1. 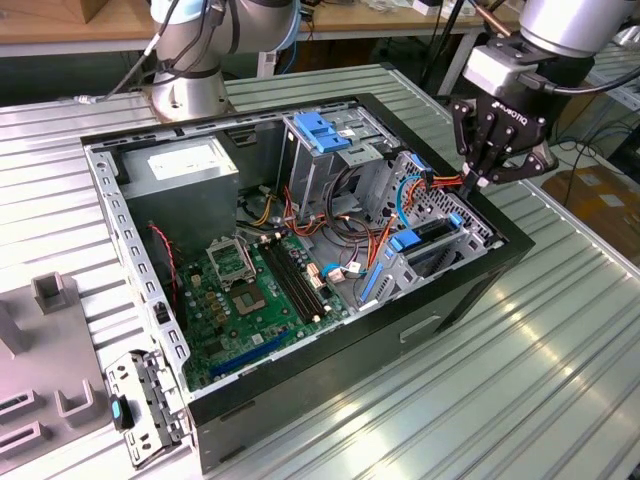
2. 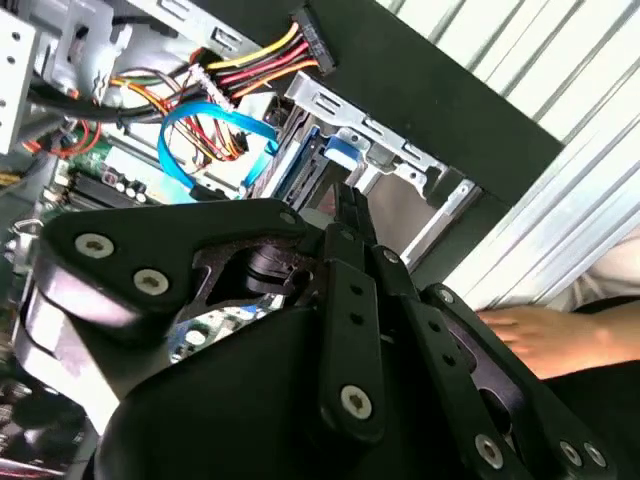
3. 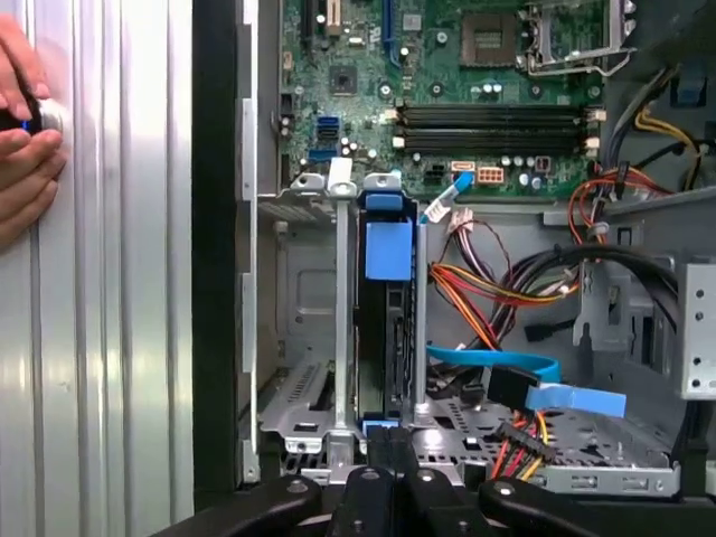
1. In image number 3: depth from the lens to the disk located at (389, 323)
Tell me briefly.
207 millimeters, roughly.
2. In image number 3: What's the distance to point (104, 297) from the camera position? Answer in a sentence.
That's 371 millimeters.
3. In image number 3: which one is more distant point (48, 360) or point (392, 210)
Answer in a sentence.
It would be point (48, 360).
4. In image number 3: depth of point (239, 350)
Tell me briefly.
194 millimeters.
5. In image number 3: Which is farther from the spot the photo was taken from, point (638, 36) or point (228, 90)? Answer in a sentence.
The more distant is point (638, 36).
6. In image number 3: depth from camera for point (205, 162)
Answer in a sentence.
Point (205, 162) sits about 187 millimeters away.
